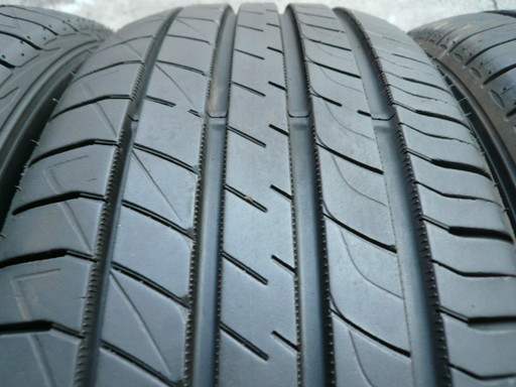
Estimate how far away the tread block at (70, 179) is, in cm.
16.7
